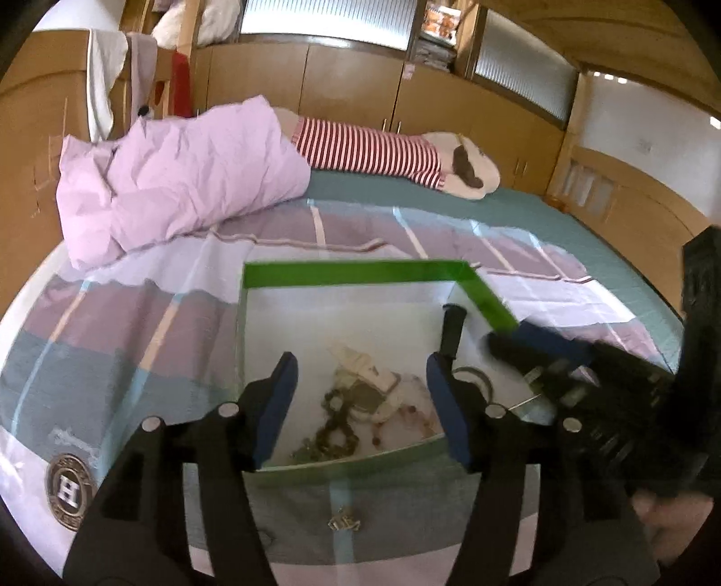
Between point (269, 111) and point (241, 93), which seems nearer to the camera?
point (269, 111)

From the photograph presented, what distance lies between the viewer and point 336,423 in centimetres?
22.1

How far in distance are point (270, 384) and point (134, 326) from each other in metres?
0.27

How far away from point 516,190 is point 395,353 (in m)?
1.36

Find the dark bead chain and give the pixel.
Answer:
[331, 428]

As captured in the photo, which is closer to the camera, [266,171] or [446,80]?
[266,171]

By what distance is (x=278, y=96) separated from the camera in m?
0.85

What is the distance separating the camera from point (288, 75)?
80.1 cm

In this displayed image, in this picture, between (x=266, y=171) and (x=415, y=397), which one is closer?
(x=415, y=397)

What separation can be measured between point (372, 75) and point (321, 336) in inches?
41.46

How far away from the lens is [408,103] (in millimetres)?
955

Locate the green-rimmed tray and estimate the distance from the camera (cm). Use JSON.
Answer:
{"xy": [356, 273], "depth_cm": 31.3}

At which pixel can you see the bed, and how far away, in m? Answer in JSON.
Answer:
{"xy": [561, 220], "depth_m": 1.029}

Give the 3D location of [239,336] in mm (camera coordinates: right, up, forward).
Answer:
(-96, -40, 203)

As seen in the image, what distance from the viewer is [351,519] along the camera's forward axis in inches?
6.11

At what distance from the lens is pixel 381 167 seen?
0.87 m

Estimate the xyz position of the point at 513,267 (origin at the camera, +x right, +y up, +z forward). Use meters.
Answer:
(0.328, 0.041, 0.528)

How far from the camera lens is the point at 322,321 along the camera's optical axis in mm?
312

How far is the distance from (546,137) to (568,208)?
1.384 ft

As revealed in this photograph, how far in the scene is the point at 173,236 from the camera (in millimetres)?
390
